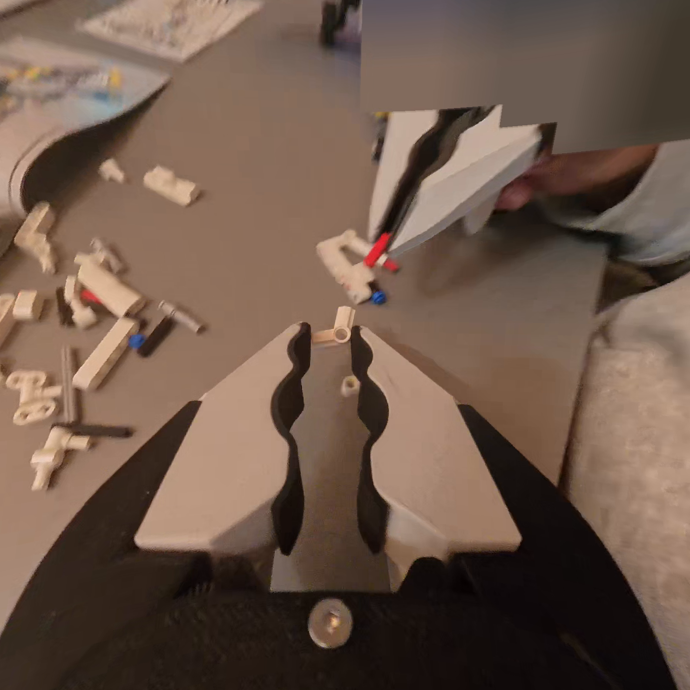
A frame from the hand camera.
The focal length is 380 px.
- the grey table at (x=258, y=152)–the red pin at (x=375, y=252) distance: 178 millimetres
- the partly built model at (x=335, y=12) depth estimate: 347 millimetres
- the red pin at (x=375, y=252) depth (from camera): 148 millimetres
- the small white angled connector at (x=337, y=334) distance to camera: 151 millimetres
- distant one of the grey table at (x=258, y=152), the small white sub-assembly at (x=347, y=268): the grey table
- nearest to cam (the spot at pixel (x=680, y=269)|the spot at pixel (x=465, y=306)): the spot at pixel (x=465, y=306)
